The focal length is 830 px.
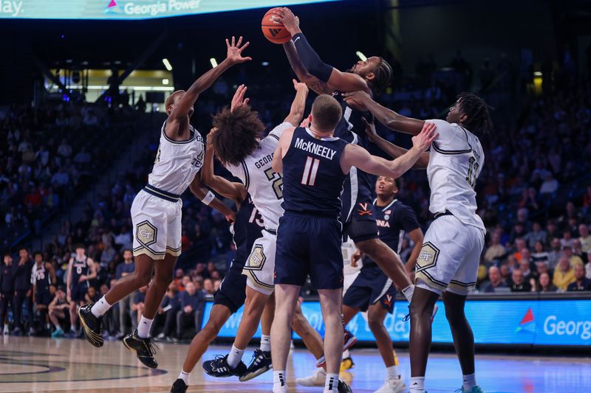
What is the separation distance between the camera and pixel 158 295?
8.14 meters

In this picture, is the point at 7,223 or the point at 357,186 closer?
the point at 357,186

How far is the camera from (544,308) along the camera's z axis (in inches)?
517

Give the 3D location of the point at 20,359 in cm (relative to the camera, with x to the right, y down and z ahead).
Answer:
(-381, 226, 1146)

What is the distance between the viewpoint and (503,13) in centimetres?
2784

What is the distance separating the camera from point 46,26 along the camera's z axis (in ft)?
84.9

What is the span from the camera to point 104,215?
23516mm

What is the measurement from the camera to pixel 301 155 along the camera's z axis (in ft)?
21.0

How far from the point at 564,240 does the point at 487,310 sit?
257cm

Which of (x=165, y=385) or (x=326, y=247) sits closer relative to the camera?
(x=326, y=247)

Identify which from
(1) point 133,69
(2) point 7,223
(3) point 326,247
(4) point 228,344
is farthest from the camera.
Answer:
(1) point 133,69

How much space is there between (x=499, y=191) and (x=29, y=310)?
11.4 metres

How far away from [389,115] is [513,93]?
1783 centimetres

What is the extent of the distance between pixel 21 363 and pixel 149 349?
11.1 ft

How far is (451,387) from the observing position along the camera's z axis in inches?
330

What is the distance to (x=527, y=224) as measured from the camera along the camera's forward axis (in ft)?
55.7

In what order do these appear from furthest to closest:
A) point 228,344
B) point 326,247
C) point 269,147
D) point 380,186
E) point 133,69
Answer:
point 133,69 > point 228,344 > point 380,186 > point 269,147 > point 326,247

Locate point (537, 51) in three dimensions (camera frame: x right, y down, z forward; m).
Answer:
(7.85, -4.70, 26.86)

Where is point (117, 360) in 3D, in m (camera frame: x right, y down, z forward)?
(-2.47, 2.28, 11.45)

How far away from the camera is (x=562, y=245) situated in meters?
15.2

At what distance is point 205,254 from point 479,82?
10523 millimetres

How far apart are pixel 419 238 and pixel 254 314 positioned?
8.90 feet

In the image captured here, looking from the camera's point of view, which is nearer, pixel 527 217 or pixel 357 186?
pixel 357 186
